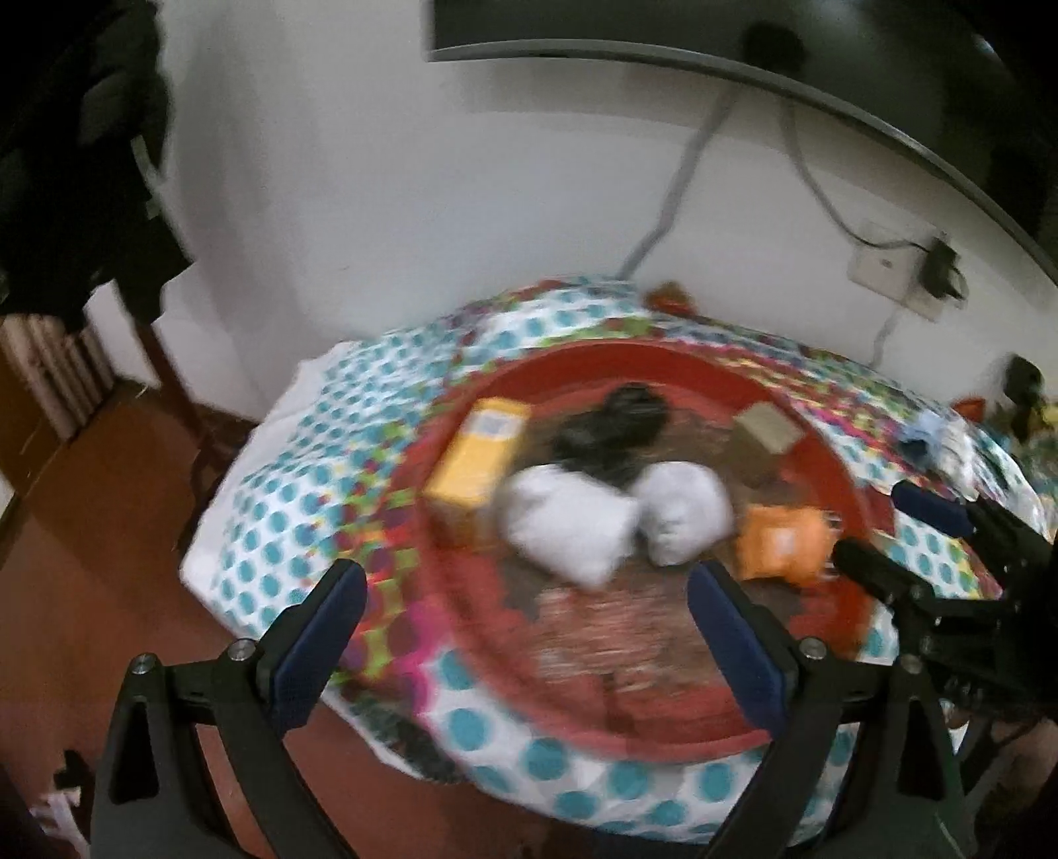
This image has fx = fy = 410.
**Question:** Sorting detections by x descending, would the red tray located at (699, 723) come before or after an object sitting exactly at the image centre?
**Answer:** Before

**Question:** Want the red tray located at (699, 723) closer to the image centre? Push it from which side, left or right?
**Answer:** Right

